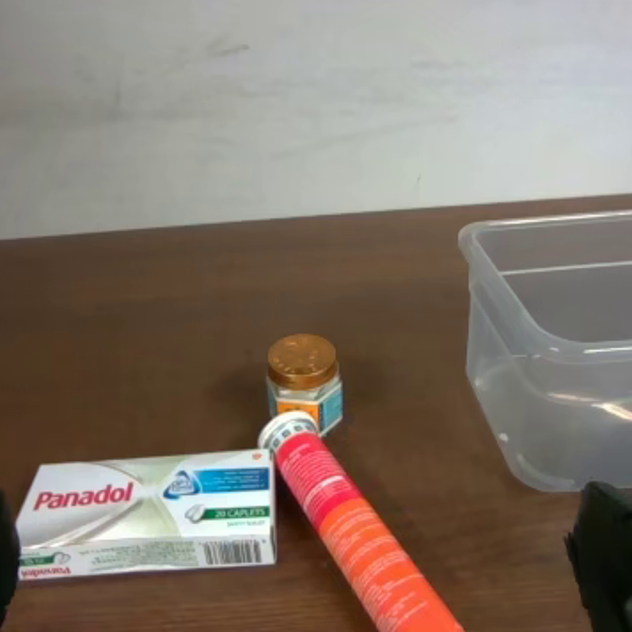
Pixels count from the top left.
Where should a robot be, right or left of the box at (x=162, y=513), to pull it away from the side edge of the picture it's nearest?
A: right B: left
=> A: right
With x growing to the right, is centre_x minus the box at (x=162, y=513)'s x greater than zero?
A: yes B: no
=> A: yes
